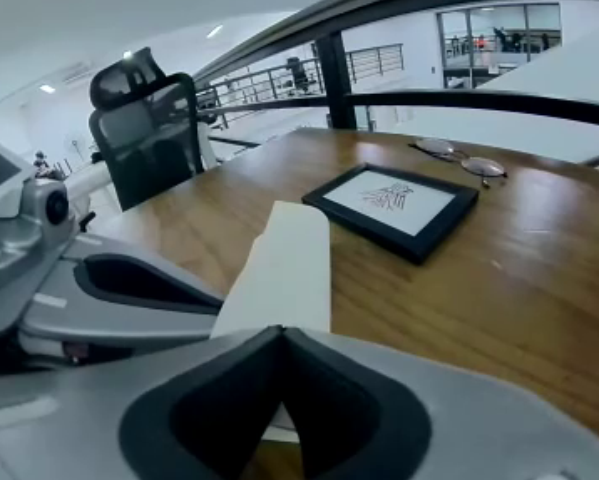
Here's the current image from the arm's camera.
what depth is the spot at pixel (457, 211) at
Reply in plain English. I'd say 203 mm.
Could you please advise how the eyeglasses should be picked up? Grip them gently by the frame and avoid pressing on or touching the lenses.
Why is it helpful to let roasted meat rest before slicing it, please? Resting helps the meat keep more of its juices when it is cut.
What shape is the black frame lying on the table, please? Rectangular
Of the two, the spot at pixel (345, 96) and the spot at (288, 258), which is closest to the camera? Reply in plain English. The spot at (288, 258), I think.
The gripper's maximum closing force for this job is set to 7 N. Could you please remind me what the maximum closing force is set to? 7 N
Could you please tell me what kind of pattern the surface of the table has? Wood grain
